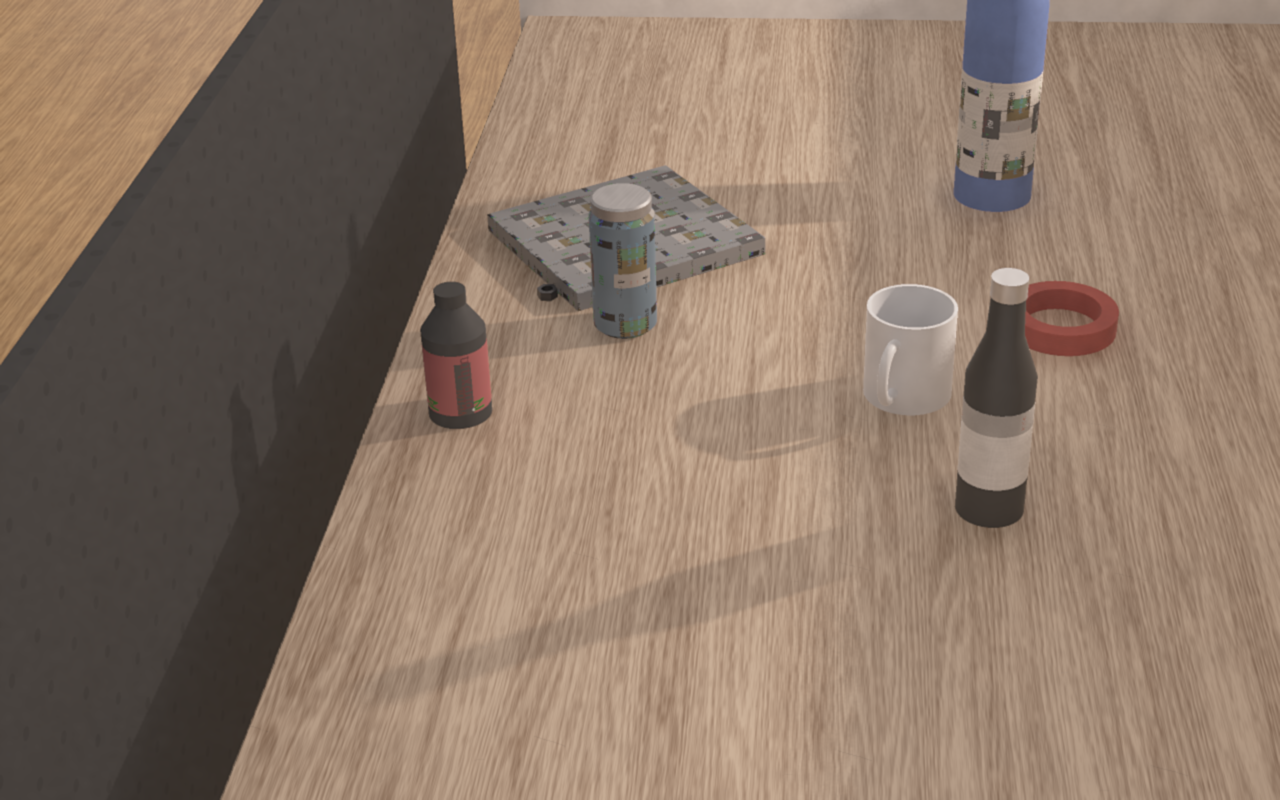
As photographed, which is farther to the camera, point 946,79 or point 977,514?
point 946,79

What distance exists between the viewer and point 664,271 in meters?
1.997

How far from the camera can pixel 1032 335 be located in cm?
186.9

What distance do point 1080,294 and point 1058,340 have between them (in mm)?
91

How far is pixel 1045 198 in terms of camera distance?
2153 millimetres

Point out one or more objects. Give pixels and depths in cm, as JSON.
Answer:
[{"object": "bottle", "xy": [998, 411], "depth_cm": 156.8}]

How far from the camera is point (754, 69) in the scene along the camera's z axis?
2.487 metres

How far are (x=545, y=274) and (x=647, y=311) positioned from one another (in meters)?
0.160

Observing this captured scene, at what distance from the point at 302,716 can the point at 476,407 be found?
41.5cm

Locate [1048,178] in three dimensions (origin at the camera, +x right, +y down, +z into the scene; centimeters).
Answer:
(47.5, -25.7, 219.6)

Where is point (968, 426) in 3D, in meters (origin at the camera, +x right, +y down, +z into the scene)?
(0.277, 0.022, 1.594)

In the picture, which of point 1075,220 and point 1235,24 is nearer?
point 1075,220

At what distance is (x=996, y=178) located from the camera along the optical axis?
210.6 centimetres

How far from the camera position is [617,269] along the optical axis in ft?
6.122

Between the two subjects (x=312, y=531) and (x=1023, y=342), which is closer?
(x=1023, y=342)

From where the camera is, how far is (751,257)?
6.723 ft

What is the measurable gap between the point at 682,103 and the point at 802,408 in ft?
2.369

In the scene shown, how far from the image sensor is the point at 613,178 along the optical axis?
2.225 metres
